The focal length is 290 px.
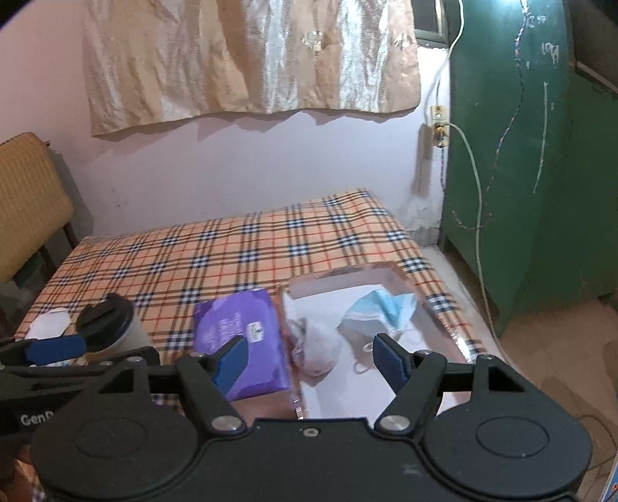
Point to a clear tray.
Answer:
(421,322)

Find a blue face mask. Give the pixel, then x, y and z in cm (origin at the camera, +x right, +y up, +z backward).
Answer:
(381, 311), at (8.6, -4.9, -34.5)

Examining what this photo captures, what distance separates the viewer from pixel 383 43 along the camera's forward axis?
0.75 metres

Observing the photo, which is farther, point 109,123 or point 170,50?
point 109,123

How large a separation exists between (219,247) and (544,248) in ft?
2.73

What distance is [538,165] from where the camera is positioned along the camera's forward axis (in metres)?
0.53

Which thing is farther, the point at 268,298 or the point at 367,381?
the point at 268,298

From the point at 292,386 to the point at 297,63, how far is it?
977 mm

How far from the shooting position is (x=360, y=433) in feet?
0.18

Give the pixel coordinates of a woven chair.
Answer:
[27,201]

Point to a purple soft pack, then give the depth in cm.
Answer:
(265, 359), 26.7 cm

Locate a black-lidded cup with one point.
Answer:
(106, 321)

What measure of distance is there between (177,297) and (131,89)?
2.796 feet

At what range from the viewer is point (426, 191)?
113.6cm

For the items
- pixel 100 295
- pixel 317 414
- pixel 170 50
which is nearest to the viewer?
pixel 317 414

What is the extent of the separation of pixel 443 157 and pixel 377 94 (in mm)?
381

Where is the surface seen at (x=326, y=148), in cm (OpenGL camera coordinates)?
(5.9, 45.6, -100.7)

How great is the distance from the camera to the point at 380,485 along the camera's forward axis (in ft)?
0.13

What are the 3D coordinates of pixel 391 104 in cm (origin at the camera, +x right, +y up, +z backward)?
(29.5, 61.1, -89.9)

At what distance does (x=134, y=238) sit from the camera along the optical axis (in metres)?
0.64

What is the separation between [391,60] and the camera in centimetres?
79.5

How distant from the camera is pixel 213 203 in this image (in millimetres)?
1096
